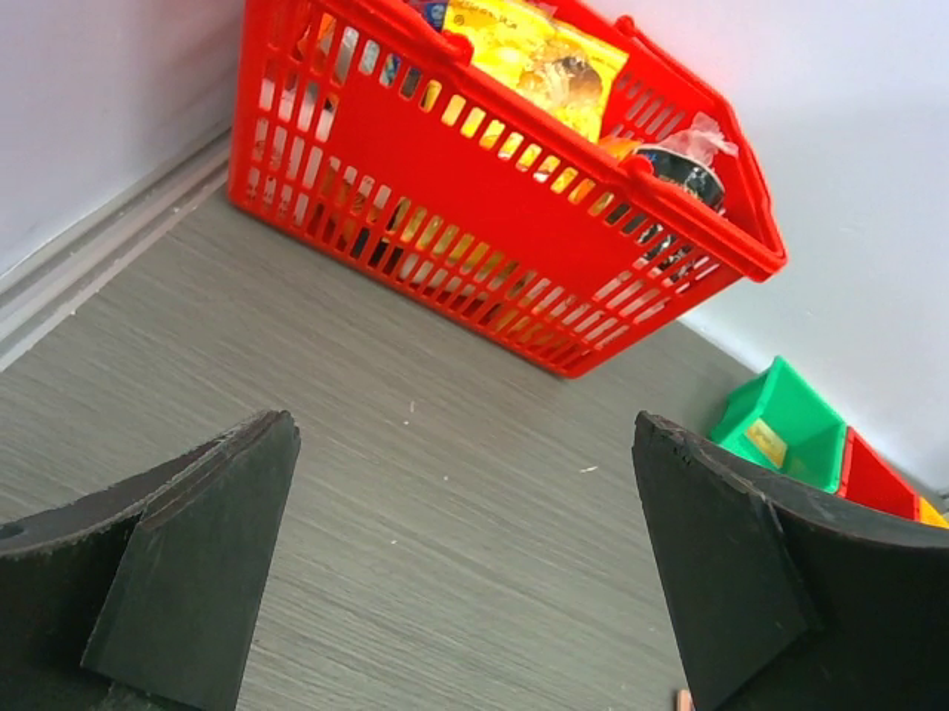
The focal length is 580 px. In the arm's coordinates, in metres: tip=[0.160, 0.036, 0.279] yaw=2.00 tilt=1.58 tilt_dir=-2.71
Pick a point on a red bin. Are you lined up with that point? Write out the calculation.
Red bin: pixel (358, 159)
Where the gripper would land, going straight down: (236, 658)
Gap right in the image ≈ -0.017 m, after correcting for the viewing angle (in raw pixels, the point is right of the landing spot)
Gap up in the image ≈ 0.321 m
Image right, in the arm's axes = (cos(yaw), sin(yaw)) = (cos(2.00), sin(2.00)) = (-0.416, 0.909)
Image up, in the arm's axes = (-sin(yaw), cos(yaw)) = (-0.909, -0.416)
Move = gap right × image right + gap up × image up = -0.017 × (-0.416, 0.909) + 0.321 × (-0.909, -0.416) = (-0.285, -0.149) m
Goal = tip + move = (0.160, 0.036) + (-0.285, -0.149) = (-0.125, -0.113) m
Distance to move = √((-0.285)² + (-0.149)²) = 0.322 m
Lined up (within 0.02 m)? 0.322 ≥ 0.02, so no
